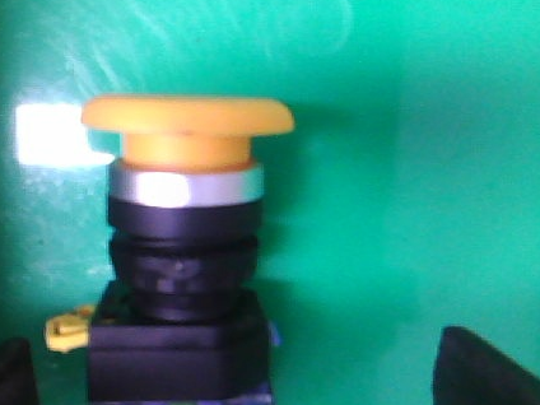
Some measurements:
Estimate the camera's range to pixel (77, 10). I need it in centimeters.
Pixel (77, 10) has a depth from the camera of 13.2 cm.
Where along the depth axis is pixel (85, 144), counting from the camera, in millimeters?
The distance between the lens and pixel (85, 144) is 135 mm.
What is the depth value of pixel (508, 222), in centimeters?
The estimated depth of pixel (508, 222) from the camera is 15.1 cm.
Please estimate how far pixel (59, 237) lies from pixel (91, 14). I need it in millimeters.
Pixel (59, 237) and pixel (91, 14) are 49 mm apart.
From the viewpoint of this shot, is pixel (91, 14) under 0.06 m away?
no
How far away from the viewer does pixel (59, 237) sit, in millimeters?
Pixel (59, 237) appears at a camera distance of 136 mm.
